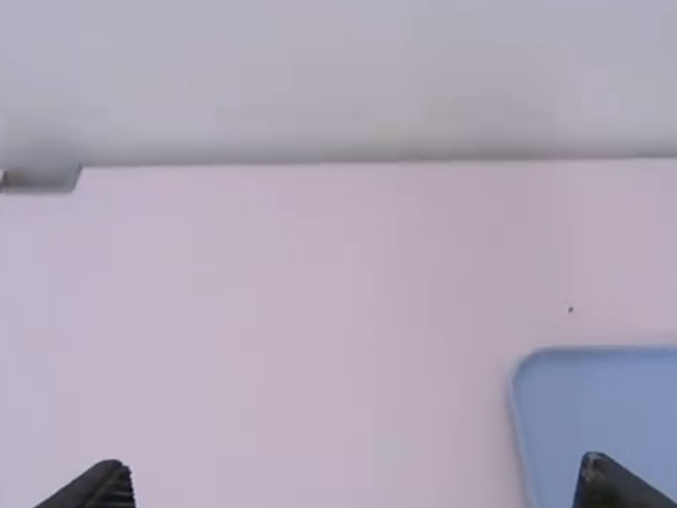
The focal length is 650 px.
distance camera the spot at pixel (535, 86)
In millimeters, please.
513 mm
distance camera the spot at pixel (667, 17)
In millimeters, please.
470 mm
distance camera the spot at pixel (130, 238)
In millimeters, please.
491 mm
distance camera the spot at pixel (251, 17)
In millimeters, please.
470 mm
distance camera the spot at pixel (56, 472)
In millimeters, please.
366 mm
